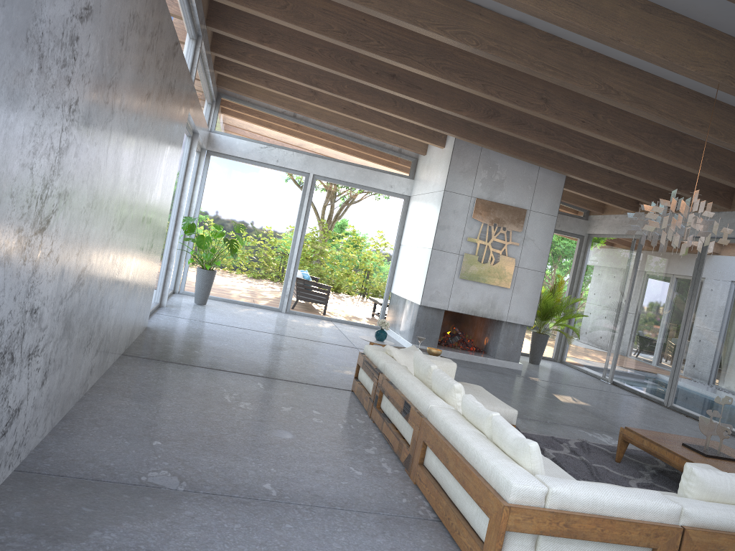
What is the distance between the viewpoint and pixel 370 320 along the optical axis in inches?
492

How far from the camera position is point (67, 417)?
4.15 m

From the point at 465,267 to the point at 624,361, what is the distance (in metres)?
3.53

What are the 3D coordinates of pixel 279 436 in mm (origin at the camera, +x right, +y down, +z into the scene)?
(-642, 1176, 4647)

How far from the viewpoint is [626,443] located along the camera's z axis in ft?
19.2

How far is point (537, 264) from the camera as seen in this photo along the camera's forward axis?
10.8 meters

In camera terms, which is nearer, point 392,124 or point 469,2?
point 469,2

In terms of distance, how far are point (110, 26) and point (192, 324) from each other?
572 centimetres

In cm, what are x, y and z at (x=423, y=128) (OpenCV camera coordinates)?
(95, -246, 1068)

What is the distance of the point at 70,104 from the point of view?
2970mm

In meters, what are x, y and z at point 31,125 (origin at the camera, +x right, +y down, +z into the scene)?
(-1.33, -0.59, 2.52)

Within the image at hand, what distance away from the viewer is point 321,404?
5792mm

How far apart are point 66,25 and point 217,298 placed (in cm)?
939

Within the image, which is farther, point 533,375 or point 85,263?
point 533,375

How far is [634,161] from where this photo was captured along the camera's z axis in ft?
29.5

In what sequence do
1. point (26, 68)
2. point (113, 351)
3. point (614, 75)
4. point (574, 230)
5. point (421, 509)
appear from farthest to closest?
point (574, 230) > point (614, 75) > point (113, 351) > point (421, 509) > point (26, 68)

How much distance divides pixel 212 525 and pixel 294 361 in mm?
4453

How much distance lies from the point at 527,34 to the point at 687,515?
4.55m

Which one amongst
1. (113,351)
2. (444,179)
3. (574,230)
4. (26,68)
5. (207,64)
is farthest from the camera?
(574,230)

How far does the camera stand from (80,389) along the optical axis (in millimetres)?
4494

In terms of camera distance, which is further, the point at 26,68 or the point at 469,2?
the point at 469,2

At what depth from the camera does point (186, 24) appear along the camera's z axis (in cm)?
674

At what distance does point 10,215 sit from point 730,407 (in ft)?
30.6
